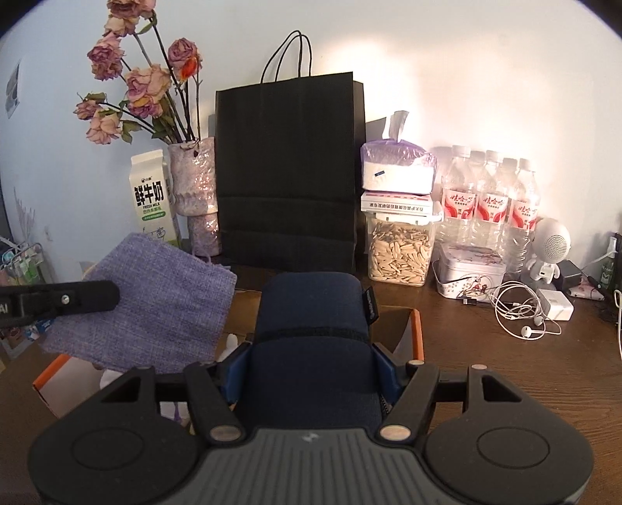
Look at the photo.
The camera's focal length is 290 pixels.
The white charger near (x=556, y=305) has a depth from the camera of 32.7 cm.
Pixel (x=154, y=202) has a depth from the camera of 48.3 cm.
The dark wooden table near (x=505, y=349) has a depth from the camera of 30.0 cm.
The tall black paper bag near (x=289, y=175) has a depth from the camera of 43.2 cm.
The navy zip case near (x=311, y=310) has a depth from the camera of 14.0 cm.
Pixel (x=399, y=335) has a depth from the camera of 28.9 cm.
